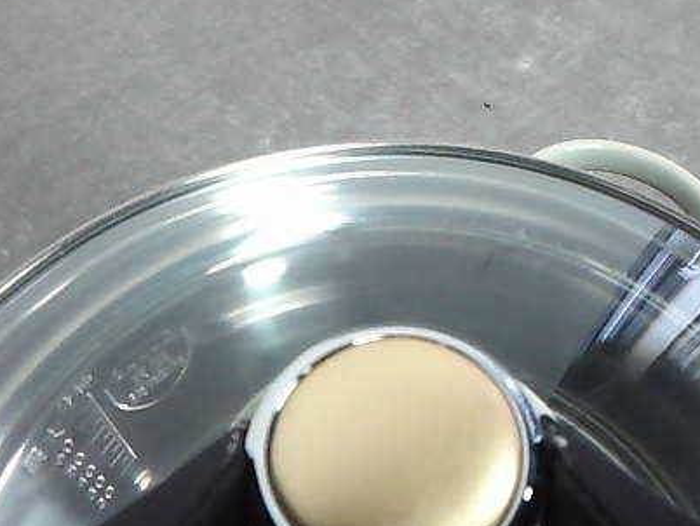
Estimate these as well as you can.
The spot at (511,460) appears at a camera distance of 105 mm.
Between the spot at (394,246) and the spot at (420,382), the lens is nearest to the spot at (420,382).
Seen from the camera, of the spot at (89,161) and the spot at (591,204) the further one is the spot at (89,161).
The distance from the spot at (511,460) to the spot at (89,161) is 361 mm.
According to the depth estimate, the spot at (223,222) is 202 mm from the camera.
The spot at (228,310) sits 202 mm from the camera.
